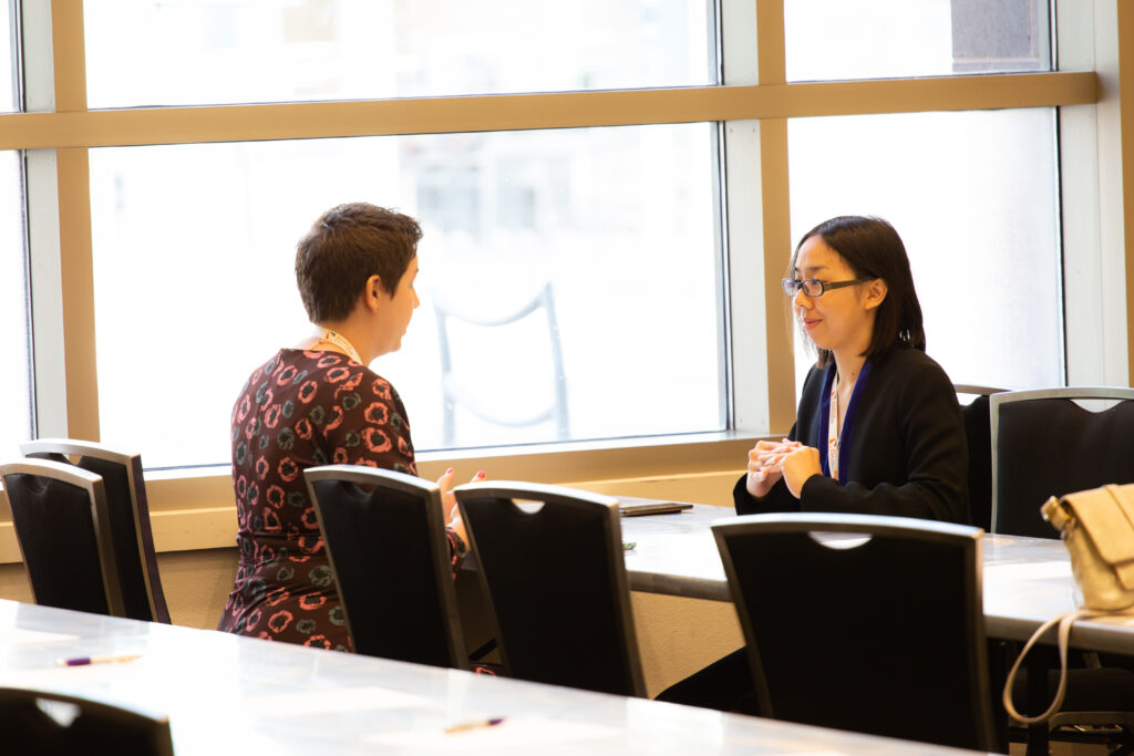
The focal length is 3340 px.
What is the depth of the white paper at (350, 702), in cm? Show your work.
Edges: (247, 707), (420, 696)
Real size parallel to the image plane ~ 24.2 cm
Apparent size = sqrt((420 - 247)**2 + (707 - 696)**2) = 173 px
Distance from the camera = focal length * real size / apparent size = 3340 * 24.2 / 173 = 467.2 cm
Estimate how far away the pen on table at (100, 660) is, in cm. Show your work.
Edges: (59, 663), (141, 657)
Real size parallel to the image plane ~ 12.0 cm
Apparent size = sqrt((141 - 59)**2 + (663 - 657)**2) = 82 px
Distance from the camera = focal length * real size / apparent size = 3340 * 12.0 / 82 = 488.8 cm
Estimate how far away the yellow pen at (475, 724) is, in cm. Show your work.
Edges: (444, 731), (505, 719)
Real size parallel to the image plane ~ 8.5 cm
Apparent size = sqrt((505 - 444)**2 + (731 - 719)**2) = 62 px
Distance from the camera = focal length * real size / apparent size = 3340 * 8.5 / 62 = 457.9 cm
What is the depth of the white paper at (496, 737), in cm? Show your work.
Edges: (374, 742), (618, 732)
Real size parallel to the image plane ~ 33.2 cm
Apparent size = sqrt((618 - 374)**2 + (742 - 732)**2) = 244 px
Distance from the camera = focal length * real size / apparent size = 3340 * 33.2 / 244 = 454.5 cm
